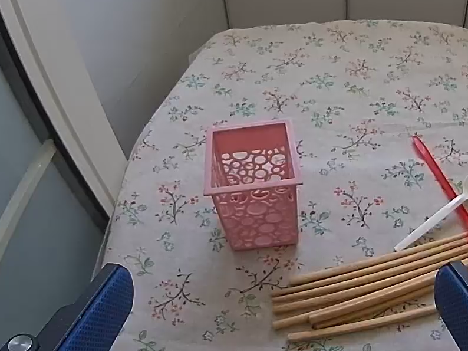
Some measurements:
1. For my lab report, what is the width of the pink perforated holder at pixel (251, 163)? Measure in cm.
Somewhere near 7.6 centimeters.
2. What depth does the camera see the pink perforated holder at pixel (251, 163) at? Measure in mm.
It's 359 millimeters away.
